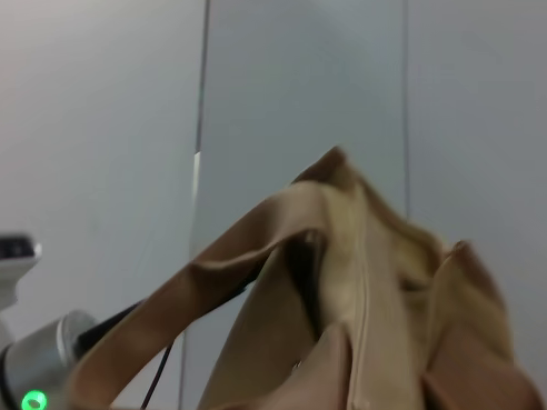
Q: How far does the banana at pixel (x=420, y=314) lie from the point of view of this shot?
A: banana not found
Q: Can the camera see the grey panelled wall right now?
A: yep
